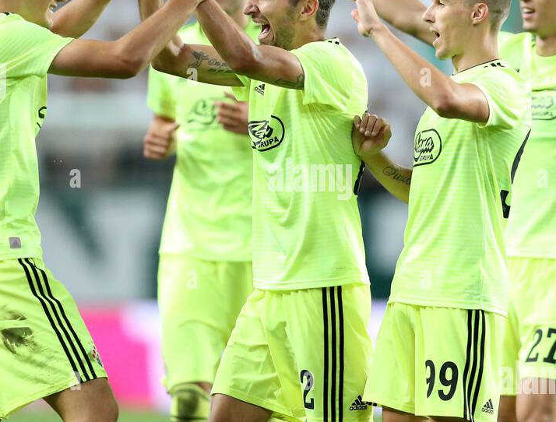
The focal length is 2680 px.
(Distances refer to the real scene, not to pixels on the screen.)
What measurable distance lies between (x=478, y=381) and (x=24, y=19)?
218cm

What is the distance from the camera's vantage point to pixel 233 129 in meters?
12.6

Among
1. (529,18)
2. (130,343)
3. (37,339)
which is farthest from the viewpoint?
(130,343)

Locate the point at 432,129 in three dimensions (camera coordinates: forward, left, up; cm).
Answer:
(1035, -60, 31)

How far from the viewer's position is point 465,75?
10.3m

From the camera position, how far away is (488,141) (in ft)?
33.5

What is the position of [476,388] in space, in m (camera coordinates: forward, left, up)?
(9.90, -0.74, -0.66)

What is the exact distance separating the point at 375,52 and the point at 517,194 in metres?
13.0

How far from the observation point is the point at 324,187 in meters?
10.4

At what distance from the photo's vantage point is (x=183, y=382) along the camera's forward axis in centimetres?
1285

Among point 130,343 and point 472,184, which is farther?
point 130,343

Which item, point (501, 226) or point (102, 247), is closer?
point (501, 226)

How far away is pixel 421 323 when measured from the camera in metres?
10.0

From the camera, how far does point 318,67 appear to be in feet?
33.7

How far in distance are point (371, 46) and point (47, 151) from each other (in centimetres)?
415

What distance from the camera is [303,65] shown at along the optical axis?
1017 cm

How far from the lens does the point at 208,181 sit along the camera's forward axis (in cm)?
1347

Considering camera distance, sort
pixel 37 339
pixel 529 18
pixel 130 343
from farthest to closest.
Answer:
1. pixel 130 343
2. pixel 529 18
3. pixel 37 339

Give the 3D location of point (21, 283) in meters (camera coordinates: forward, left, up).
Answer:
(9.53, 0.91, -0.26)

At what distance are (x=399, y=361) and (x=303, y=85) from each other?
1.11 meters

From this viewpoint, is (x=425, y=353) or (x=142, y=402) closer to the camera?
(x=425, y=353)

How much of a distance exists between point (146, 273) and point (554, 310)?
388 inches

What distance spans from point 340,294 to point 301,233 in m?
0.28
